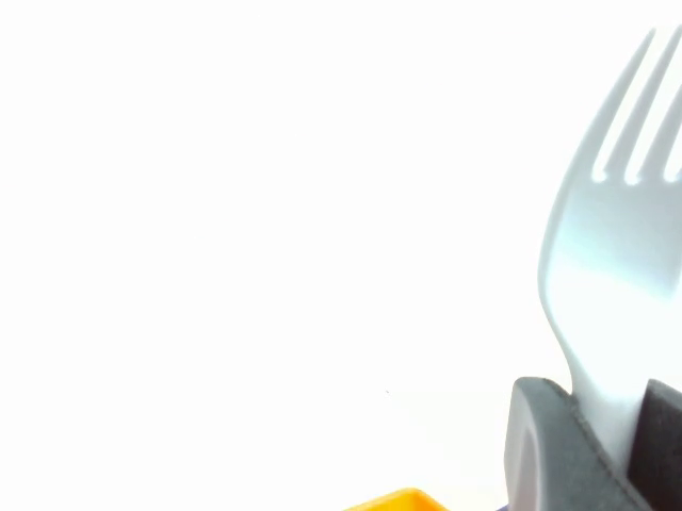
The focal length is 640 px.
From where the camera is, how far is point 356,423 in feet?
1.60

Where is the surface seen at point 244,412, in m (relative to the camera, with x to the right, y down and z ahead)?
(-0.063, 0.102, 0.440)

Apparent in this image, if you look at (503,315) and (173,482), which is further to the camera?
(503,315)

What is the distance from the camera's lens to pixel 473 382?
1.806 feet

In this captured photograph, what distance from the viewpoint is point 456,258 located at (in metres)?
0.52

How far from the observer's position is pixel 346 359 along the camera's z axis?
1.559ft

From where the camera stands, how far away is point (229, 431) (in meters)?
0.43

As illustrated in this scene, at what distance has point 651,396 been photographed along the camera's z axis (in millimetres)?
102

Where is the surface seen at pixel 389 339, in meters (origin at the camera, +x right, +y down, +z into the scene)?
(0.041, 0.058, 0.497)

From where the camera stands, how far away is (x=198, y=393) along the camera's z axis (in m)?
0.43

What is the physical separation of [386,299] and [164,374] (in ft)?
0.56

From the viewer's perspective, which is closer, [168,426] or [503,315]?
[168,426]

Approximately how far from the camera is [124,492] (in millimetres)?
407

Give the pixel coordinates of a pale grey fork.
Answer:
[618, 244]

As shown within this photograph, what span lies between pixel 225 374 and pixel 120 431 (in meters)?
0.07

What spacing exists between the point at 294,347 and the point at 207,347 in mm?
60

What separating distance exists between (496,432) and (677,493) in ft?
1.61
